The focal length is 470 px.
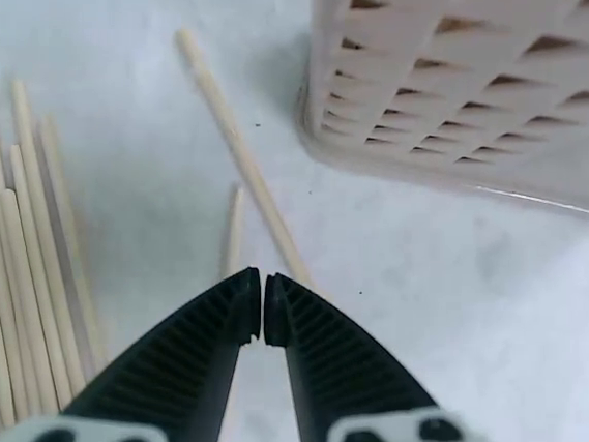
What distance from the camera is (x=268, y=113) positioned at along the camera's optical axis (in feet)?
0.661

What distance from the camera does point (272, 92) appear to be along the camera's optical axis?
0.203 meters

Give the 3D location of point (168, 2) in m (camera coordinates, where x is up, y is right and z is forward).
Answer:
(0.097, -0.056, 0.209)

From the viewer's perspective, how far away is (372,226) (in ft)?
0.638

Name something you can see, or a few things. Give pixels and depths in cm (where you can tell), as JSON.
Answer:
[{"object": "basket", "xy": [467, 83]}, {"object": "single chopstick", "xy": [244, 166], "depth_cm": 19.8}]

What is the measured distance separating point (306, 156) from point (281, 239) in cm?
3.7

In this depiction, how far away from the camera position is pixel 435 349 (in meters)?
0.187

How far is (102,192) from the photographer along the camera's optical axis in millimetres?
196

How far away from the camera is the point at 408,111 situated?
134 millimetres

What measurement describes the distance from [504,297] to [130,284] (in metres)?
0.152

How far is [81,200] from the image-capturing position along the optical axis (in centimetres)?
19.6

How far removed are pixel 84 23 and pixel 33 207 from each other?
3.33 inches

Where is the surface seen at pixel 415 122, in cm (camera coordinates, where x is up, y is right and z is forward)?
(3.0, 3.6, 14.1)

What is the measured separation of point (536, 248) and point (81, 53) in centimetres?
21.1

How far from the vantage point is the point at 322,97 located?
0.141 m
